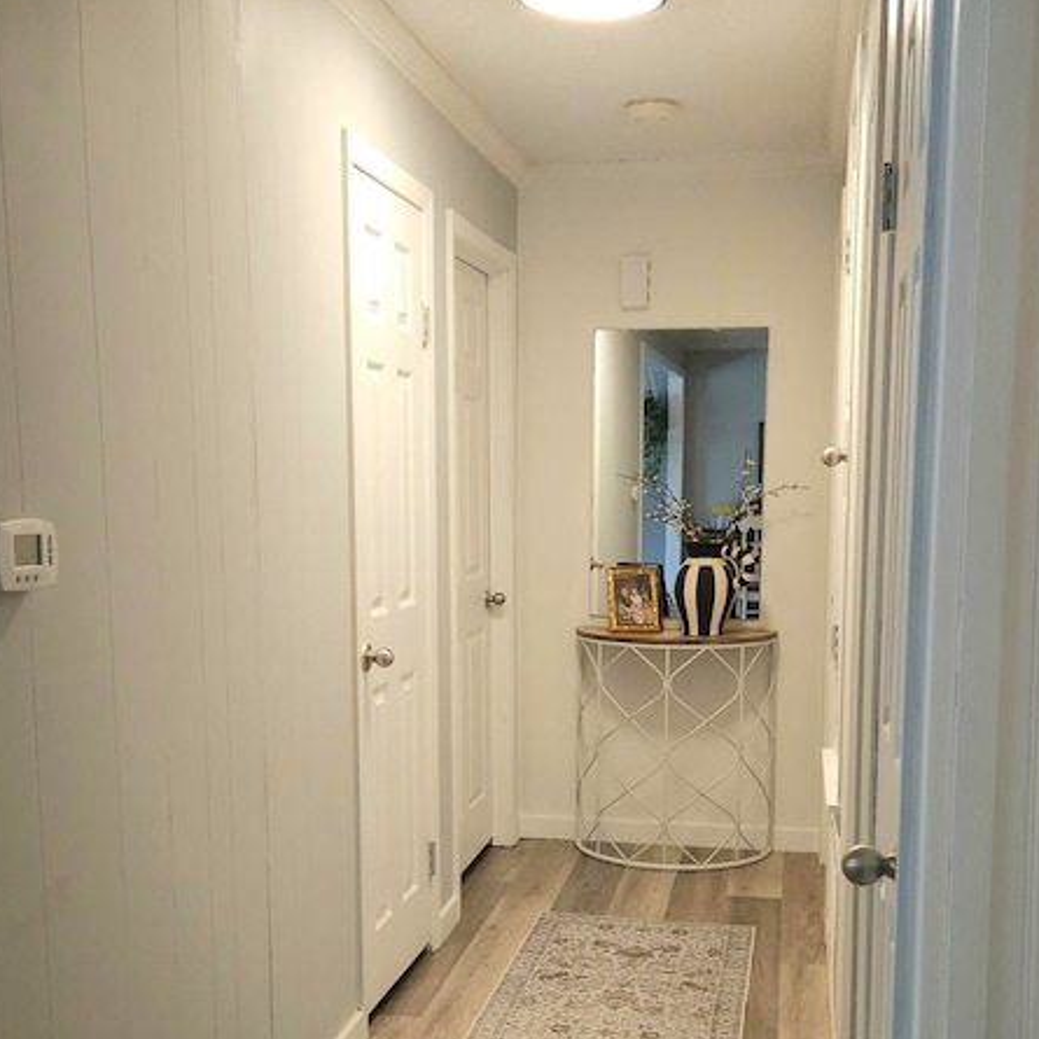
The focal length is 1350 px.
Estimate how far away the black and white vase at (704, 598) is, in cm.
446.5
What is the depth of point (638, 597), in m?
4.570
